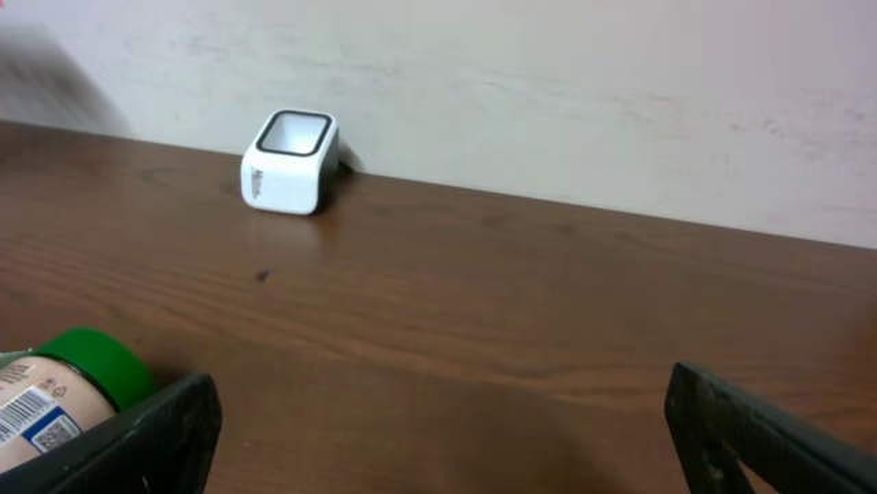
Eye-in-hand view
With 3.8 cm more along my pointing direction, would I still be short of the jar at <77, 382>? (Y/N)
Y

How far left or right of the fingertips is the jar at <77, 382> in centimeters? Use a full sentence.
Seen from the wrist camera, the jar at <77, 382> is offset from the fingertips by 17.4 cm left.

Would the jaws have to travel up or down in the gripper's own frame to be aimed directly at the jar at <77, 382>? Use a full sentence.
To aim directly at the jar at <77, 382>, the end effector must shift, in its own frame, down.

